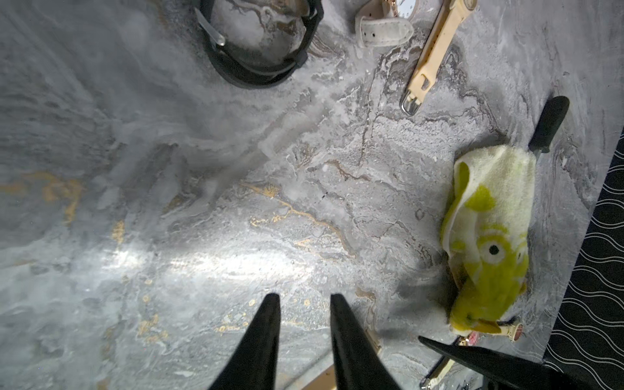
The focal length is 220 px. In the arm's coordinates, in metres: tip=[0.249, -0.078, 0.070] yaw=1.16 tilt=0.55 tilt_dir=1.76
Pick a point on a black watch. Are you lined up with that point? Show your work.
Black watch: at (263, 43)
Going straight down, the gripper lands at: (266, 247)
Gap right in the picture ≈ 0.001 m
Gap up in the picture ≈ 0.119 m
Picture right, in the arm's axes = (cos(yaw), sin(yaw)) = (cos(1.16), sin(1.16)) = (0.399, 0.917)
Picture up, in the arm's axes = (-sin(yaw), cos(yaw)) = (-0.917, 0.399)
Move = gap right × picture right + gap up × picture up = 0.001 × (0.399, 0.917) + 0.119 × (-0.917, 0.399) = (-0.109, 0.048) m
Goal = tip + move = (0.249, -0.078) + (-0.109, 0.048) = (0.140, -0.030) m
Length of the move = √((-0.109)² + 0.048²) = 0.119 m
Lined up (within 0.02 m)? 0.119 ≥ 0.02, so no
